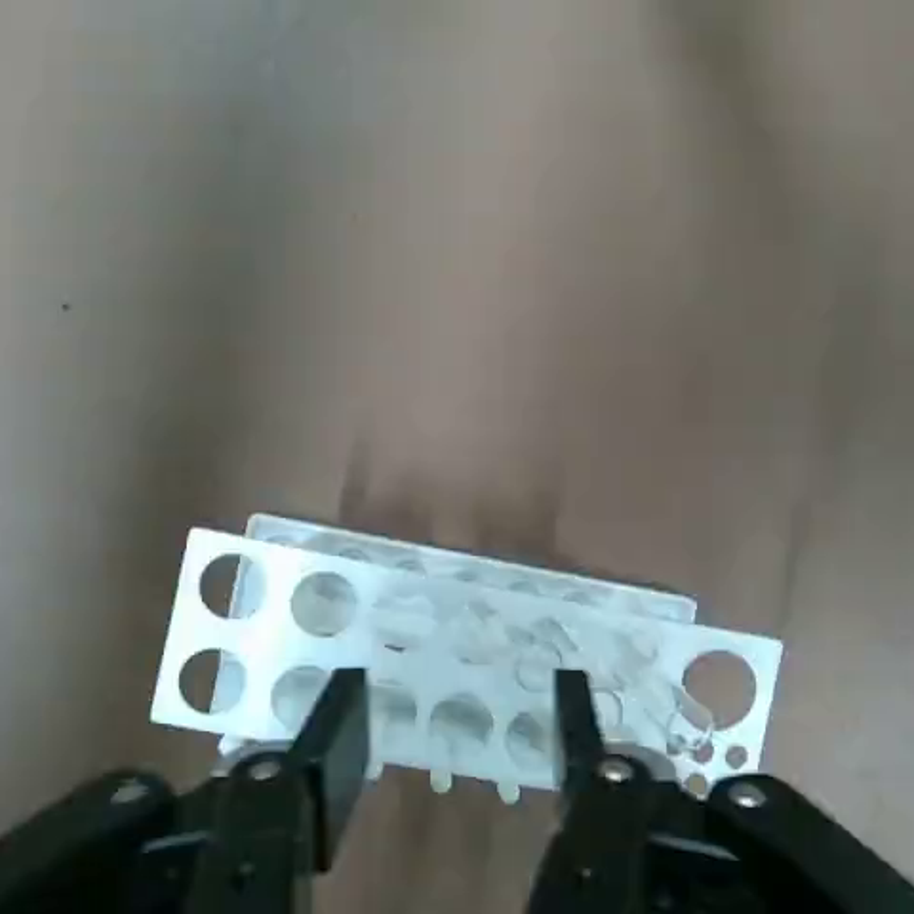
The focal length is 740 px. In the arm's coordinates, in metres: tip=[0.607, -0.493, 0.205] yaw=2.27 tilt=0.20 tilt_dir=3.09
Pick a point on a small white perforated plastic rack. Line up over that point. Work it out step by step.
Small white perforated plastic rack: at (461, 650)
Going straight down, the gripper lands at: (443, 613)
Offset right in the picture ≈ 0.006 m
Offset up in the picture ≈ -0.014 m
Picture right, in the arm's axes = (cos(yaw), sin(yaw)) = (cos(2.27), sin(2.27)) = (-0.644, 0.765)
Picture up, in the arm's axes = (-sin(yaw), cos(yaw)) = (-0.765, -0.644)
Move = offset right · picture right + offset up · picture up = 0.006 · (-0.644, 0.765) + (-0.014) · (-0.765, -0.644) = (0.007, 0.014) m
New position = tip + move = (0.607, -0.493) + (0.007, 0.014) = (0.614, -0.479) m
Distance to move = √(0.007² + 0.014²) = 0.016 m
Lined up already (within 0.02 m)? 0.016 < 0.02, so yes
